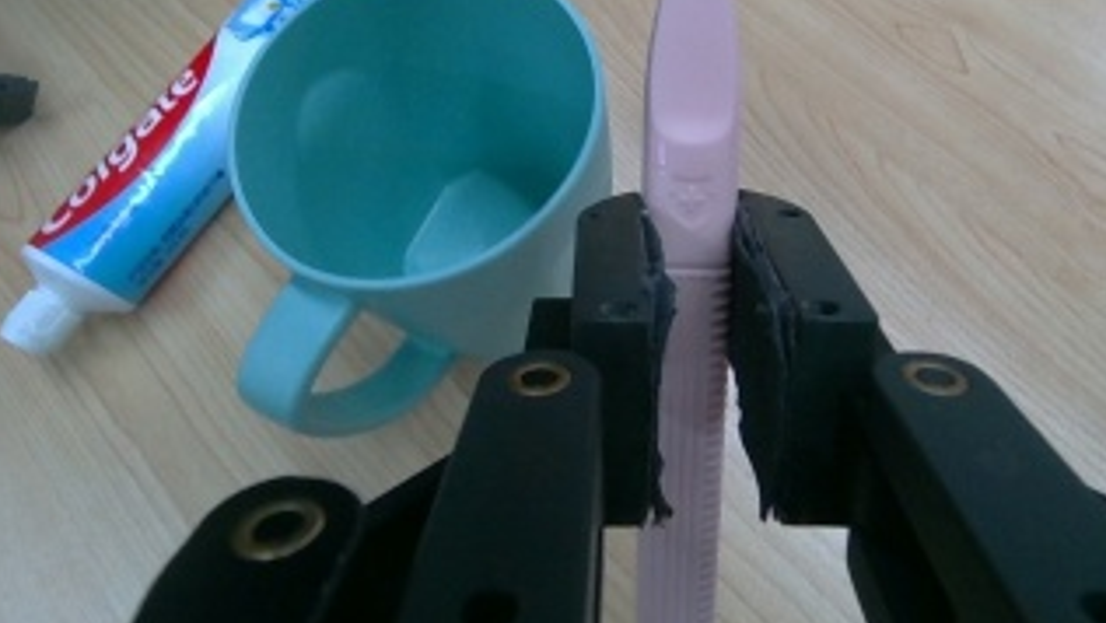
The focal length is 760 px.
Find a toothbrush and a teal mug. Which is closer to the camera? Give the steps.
Toothbrush: pixel (691, 99), depth: about 8.7 cm
Teal mug: pixel (425, 162), depth: about 24.8 cm
Compare the depths: 8.7 < 24.8
Closer to the camera: toothbrush
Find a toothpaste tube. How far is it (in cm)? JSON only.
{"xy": [152, 194], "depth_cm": 25.2}
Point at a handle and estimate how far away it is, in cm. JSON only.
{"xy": [309, 313], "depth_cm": 16.2}
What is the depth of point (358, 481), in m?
0.24
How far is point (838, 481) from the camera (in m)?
0.08
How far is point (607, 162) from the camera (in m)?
0.18
